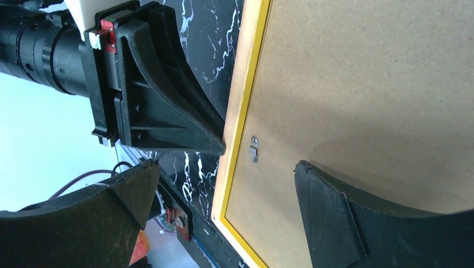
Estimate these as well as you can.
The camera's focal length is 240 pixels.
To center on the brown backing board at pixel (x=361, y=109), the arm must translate right.
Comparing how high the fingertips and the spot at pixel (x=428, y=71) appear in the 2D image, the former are lower.
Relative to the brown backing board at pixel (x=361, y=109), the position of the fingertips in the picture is lower.
